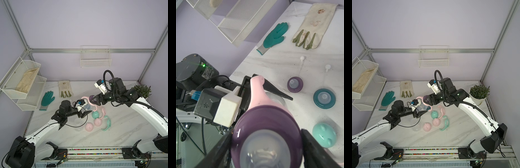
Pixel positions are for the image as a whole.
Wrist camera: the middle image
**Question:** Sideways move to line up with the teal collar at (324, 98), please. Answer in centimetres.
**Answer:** Right: 19.9 centimetres.

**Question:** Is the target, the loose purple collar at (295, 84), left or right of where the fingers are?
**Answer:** Right.

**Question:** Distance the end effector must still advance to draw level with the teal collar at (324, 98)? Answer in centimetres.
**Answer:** 20.5 centimetres.

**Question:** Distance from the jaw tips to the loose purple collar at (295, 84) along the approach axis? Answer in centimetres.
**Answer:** 28.4 centimetres.

